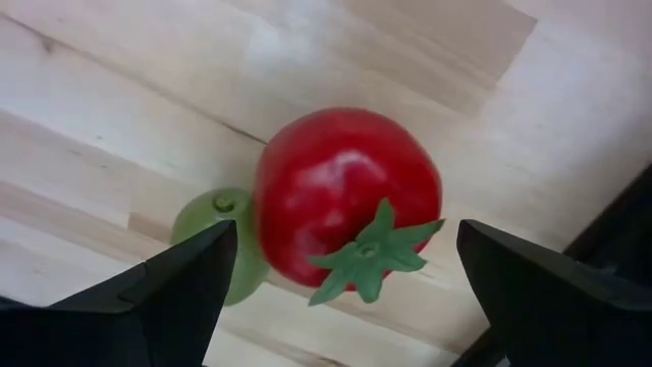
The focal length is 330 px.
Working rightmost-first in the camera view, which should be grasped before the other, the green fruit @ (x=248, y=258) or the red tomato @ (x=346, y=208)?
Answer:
The red tomato.
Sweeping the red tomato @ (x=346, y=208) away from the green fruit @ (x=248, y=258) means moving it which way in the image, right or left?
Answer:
Right.
